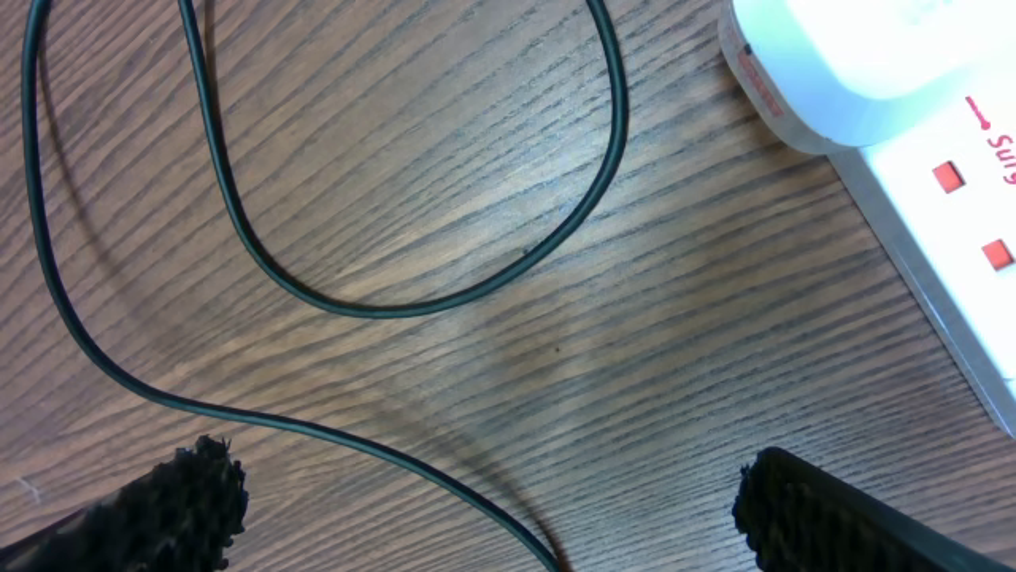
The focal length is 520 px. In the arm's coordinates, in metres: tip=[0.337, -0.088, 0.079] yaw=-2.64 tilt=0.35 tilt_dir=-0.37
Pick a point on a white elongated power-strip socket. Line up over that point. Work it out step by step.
White elongated power-strip socket: pixel (937, 223)
Where the gripper would land: (561, 344)
Gap right in the image ≈ 0.094 m
Gap up in the image ≈ 0.045 m
Image right, in the arm's axes = (cos(yaw), sin(yaw)) = (cos(-2.64), sin(-2.64)) = (-0.877, -0.481)
Image up, in the arm's axes = (-sin(yaw), cos(yaw)) = (0.481, -0.877)
Move = gap right * image right + gap up * image up = 0.094 * (-0.877, -0.481) + 0.045 * (0.481, -0.877) = (-0.061, -0.085) m
Target = tip + move = (0.337, -0.088) + (-0.061, -0.085) = (0.276, -0.173) m
Distance to move = sqrt((-0.061)^2 + (-0.085)^2) = 0.105 m
Lined up already (within 0.02 m)? 0.105 >= 0.02, so no
